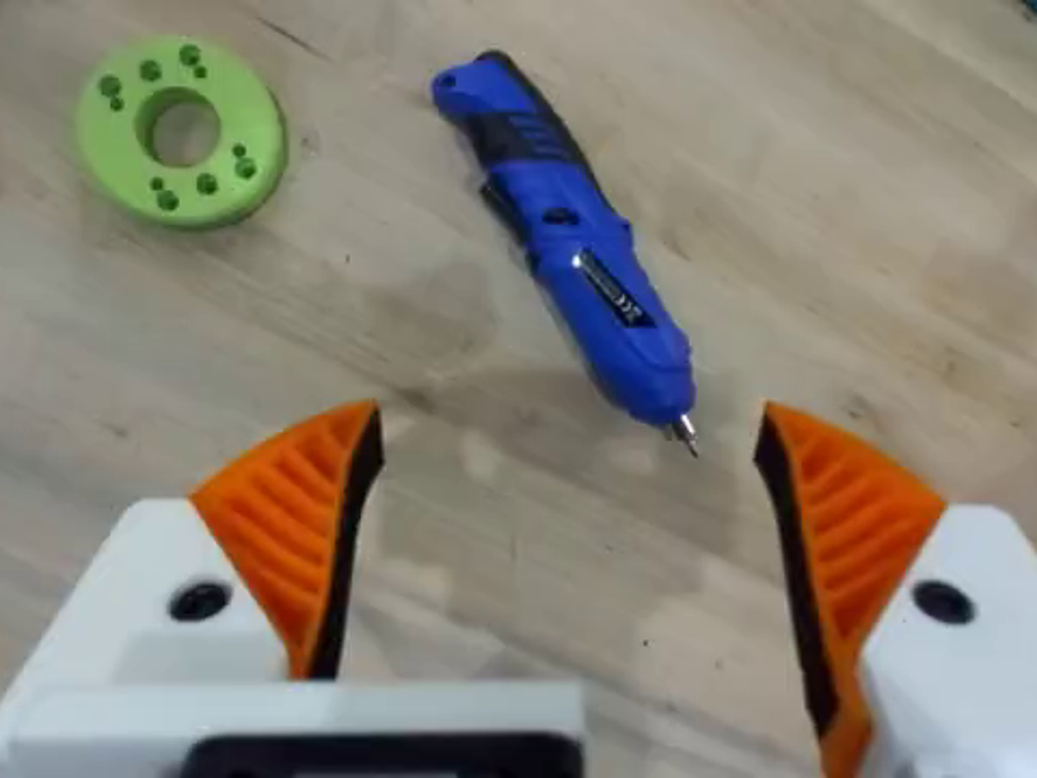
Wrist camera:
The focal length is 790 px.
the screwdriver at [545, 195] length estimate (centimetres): 22.5
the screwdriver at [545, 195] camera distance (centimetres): 39.0
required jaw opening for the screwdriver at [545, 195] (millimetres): 55
